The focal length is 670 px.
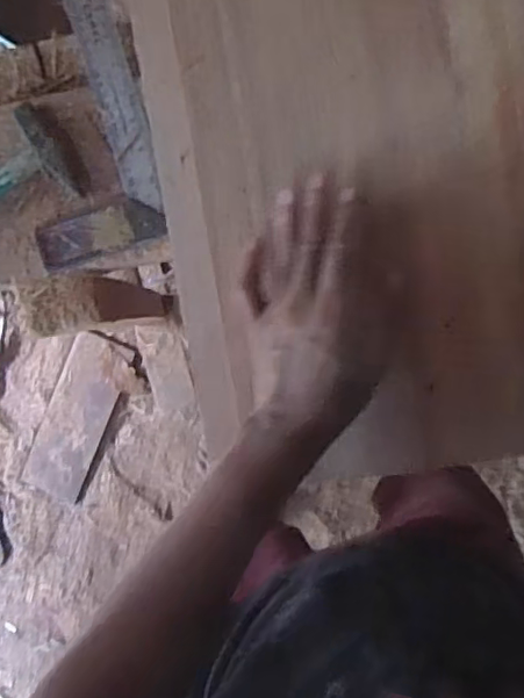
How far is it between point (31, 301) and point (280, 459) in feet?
0.97

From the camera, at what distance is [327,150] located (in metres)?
0.50

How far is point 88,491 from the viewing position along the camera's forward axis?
135.6cm

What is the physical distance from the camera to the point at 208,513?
1.433 feet

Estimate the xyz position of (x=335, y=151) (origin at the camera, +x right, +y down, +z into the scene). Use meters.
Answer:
(0.055, -0.149, 0.495)

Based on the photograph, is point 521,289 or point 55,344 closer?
point 521,289

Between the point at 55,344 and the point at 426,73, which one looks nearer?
the point at 426,73

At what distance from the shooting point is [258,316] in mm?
476

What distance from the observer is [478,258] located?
49.6 centimetres

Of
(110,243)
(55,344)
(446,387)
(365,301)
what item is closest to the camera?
(365,301)

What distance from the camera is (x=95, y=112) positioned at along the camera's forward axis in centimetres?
57.9

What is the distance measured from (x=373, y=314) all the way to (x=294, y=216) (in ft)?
0.29

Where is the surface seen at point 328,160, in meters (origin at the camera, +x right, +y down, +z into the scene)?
(0.050, -0.142, 0.496)

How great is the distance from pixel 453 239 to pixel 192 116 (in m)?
0.22

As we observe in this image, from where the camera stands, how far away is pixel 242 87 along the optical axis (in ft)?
1.62

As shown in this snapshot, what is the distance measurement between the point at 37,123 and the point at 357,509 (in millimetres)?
987

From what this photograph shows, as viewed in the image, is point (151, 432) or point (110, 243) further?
point (151, 432)

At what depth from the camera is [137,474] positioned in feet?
4.46

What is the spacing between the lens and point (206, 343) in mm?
539

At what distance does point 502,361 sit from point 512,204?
4.60 inches

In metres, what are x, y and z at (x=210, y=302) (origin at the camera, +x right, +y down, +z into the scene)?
(-0.040, -0.037, 0.524)

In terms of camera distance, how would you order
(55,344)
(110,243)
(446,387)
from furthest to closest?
1. (55,344)
2. (110,243)
3. (446,387)

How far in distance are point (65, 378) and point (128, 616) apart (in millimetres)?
988
